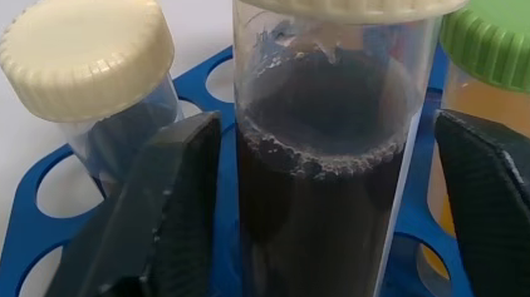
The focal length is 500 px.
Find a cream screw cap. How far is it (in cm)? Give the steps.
Pixel: (88, 50)
Endpoints: (10, 82), (166, 22)
Apparent span = √((166 − 10)² + (82 − 22)²) = 167 px
True span ≈ 3.3 cm
Distance = focal length × true span ÷ apparent span = 500 × 3.3 ÷ 167 = 9.9 cm
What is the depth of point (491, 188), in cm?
8.0
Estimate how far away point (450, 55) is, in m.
0.106
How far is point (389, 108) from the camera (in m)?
0.068
